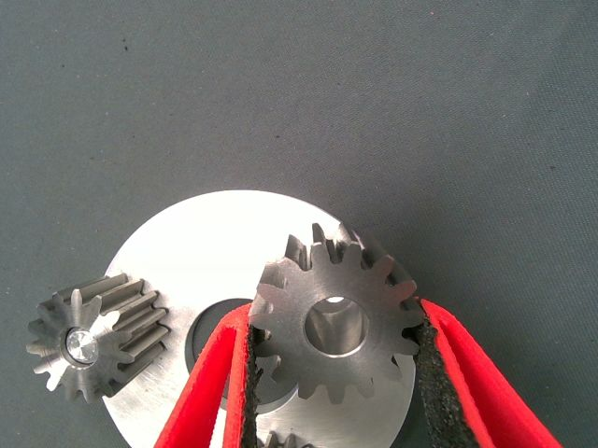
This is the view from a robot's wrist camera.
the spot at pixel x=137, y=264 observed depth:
6 in.
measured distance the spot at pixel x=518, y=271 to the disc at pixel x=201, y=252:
5 in.
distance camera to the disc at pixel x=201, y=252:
6 in.
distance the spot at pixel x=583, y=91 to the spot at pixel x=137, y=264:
7 in.
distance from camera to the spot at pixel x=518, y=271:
6 in.
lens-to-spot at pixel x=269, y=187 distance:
6 in.
